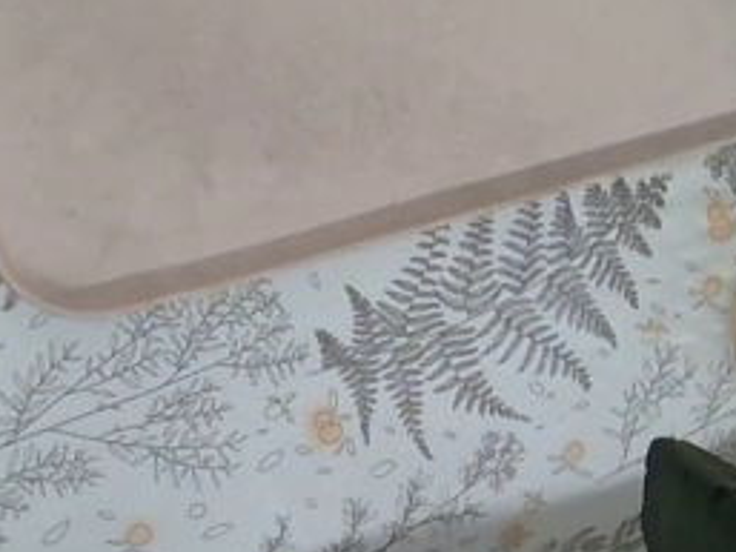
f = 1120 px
Q: Looking at this photo, would you say pixel (x=631, y=52) is nearer to the camera than pixel (x=18, y=507)? Write 1 for yes and 0 for no.
A: 0
